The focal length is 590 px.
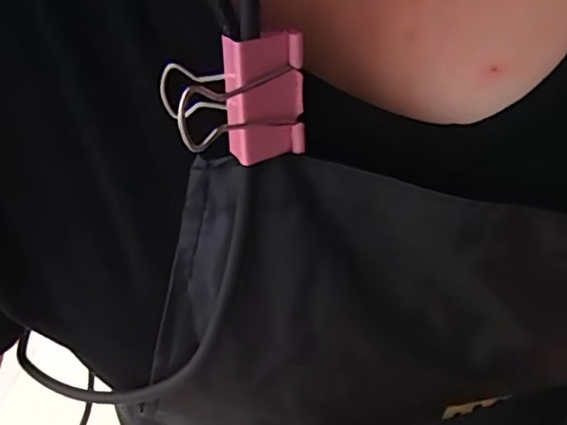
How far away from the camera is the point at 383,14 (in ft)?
0.570

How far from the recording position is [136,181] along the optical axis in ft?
0.596

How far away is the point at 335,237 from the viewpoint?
18.2 cm

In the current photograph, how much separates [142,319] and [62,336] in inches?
1.24

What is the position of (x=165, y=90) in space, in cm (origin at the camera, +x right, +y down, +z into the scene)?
(-3.3, -3.4, 16.6)

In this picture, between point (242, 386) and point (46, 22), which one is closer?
point (46, 22)

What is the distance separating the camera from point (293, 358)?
0.670ft

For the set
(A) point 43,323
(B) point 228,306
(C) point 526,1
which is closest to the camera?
(C) point 526,1

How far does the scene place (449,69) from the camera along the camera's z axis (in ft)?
0.554

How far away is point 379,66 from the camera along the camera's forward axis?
176 mm

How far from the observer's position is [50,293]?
7.78 inches

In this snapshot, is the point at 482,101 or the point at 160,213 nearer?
the point at 482,101

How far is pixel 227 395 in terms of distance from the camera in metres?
0.211

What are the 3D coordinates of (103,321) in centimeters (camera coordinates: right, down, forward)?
(-6.3, 3.8, 20.3)

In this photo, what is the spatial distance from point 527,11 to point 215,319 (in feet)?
0.406

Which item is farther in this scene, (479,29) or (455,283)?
(455,283)

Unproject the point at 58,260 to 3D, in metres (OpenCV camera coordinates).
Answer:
(-0.074, 0.016, 0.193)

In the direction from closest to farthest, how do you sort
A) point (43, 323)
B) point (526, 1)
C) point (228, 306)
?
point (526, 1)
point (228, 306)
point (43, 323)

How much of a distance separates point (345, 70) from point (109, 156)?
0.250 feet

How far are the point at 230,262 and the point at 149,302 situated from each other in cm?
4.0

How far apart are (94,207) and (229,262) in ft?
0.159

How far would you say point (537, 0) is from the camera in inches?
6.10

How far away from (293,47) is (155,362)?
116 millimetres
